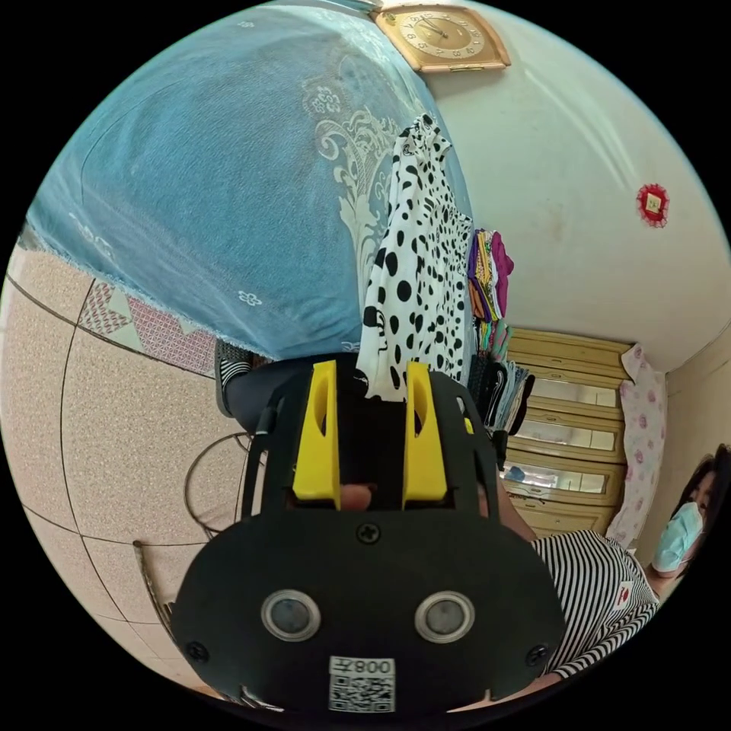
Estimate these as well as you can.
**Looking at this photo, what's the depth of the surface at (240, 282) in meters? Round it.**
It's 0.14 m away.

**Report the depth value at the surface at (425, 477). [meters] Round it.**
About 0.07 m from the camera.

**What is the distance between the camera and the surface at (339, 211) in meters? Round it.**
The surface at (339, 211) sits about 0.16 m away.

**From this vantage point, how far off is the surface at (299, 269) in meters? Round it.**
Looks like 0.16 m.

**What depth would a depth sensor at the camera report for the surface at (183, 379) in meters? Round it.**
0.50 m or so.

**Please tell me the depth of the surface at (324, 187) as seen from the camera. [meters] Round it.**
The surface at (324, 187) sits about 0.14 m away.

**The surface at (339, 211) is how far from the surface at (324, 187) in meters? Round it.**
I'd say 0.03 m.

